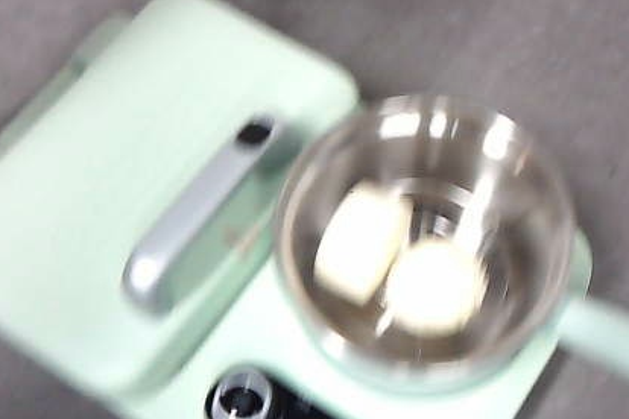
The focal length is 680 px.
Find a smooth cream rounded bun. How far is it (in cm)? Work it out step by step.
Position in the image: (438, 278)
Opposite edges: (409, 332), (459, 246)
Size in the image = √((459 - 409)² + (332 - 246)²) = 99 px
True size ≈ 5.4 cm
Distance = focal length × true size / size in the image = 680 × 5.4 / 99 = 37.1 cm
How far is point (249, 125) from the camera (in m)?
0.38
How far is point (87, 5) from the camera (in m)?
0.56
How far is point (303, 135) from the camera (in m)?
0.42
